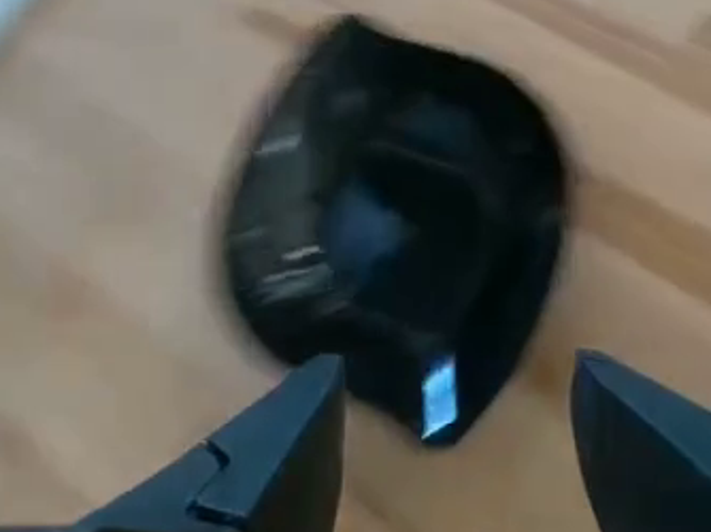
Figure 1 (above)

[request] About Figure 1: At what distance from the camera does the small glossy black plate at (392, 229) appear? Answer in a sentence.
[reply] By my estimate, the small glossy black plate at (392, 229) is 0.172m from the camera.
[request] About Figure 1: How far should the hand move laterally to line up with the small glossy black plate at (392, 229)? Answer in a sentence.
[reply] Lining my fingers up with the small glossy black plate at (392, 229) takes a sideways move of 0.013m left.
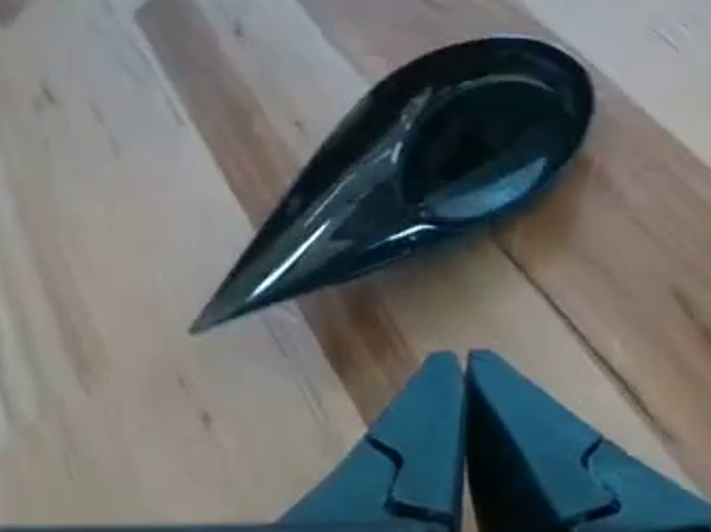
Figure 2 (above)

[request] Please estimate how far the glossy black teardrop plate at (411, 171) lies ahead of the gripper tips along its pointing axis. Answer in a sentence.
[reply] Along the gripper's pointing direction, the glossy black teardrop plate at (411, 171) lies ahead of the fingertips by 0.053m.
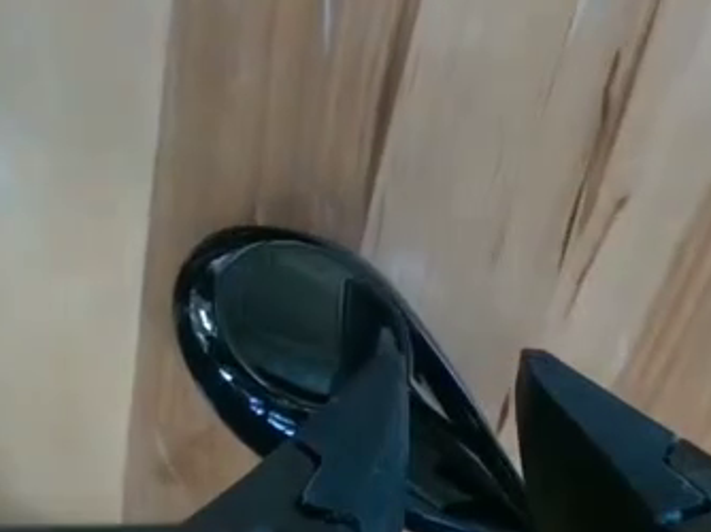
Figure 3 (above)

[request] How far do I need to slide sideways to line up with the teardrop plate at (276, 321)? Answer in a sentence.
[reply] Lining my fingers up with the teardrop plate at (276, 321) takes a sideways move of 0.035m left.
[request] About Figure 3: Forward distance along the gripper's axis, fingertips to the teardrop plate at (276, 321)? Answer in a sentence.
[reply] The gripper's remaining advance to be level with the teardrop plate at (276, 321) is 0.027m.
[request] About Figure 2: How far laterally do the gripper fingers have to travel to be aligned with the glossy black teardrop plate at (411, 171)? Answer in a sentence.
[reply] Taken left-right from the claw, the glossy black teardrop plate at (411, 171) is located 0.009m left.
